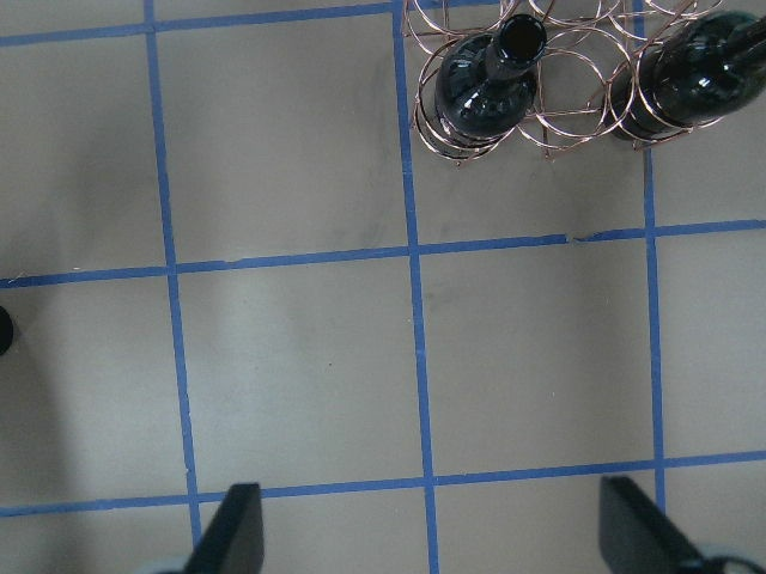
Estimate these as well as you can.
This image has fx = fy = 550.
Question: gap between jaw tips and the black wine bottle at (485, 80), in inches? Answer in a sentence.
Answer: The separation between the fingertips and the black wine bottle at (485, 80) measures 11.0 inches.

